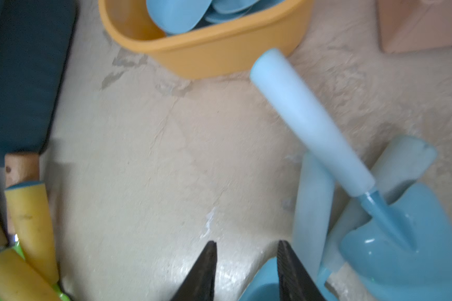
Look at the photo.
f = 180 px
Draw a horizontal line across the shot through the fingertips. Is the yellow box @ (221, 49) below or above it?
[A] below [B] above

[B] above

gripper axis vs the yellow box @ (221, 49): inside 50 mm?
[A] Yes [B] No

[B] No

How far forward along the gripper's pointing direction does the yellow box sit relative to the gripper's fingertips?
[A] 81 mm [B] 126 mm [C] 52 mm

[A] 81 mm

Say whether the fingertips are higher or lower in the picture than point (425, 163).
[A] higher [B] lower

[B] lower

